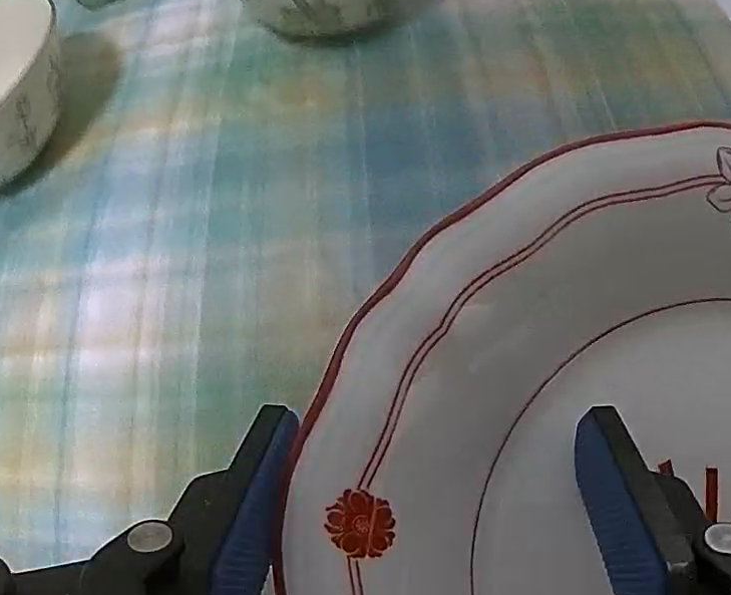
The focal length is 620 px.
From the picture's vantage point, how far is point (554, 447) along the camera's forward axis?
0.405 feet

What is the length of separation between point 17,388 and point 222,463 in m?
0.11

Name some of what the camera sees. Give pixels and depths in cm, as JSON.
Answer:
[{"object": "desk", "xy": [192, 200], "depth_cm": 27.6}, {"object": "plate", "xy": [512, 360], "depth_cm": 12.2}]

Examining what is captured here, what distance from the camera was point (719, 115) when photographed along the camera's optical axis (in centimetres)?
26.0

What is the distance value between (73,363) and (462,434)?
0.19 metres

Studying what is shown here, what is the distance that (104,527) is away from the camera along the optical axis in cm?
21.1

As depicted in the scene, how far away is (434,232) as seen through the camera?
4.67 inches

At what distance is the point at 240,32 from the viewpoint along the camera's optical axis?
0.33m

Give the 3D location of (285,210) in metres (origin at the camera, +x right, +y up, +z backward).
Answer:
(-0.035, 0.038, -0.266)

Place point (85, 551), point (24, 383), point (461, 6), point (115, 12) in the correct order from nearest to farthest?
point (85, 551) < point (24, 383) < point (461, 6) < point (115, 12)

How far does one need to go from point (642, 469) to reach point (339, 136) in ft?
0.73

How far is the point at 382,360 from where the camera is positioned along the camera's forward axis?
0.370 feet

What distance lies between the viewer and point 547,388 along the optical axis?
126 millimetres

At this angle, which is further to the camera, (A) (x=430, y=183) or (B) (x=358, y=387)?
(A) (x=430, y=183)

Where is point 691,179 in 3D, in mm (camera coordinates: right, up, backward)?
(69, 25, -116)

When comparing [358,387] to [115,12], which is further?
[115,12]

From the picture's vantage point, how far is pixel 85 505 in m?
0.22

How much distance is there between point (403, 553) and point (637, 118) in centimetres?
24.0
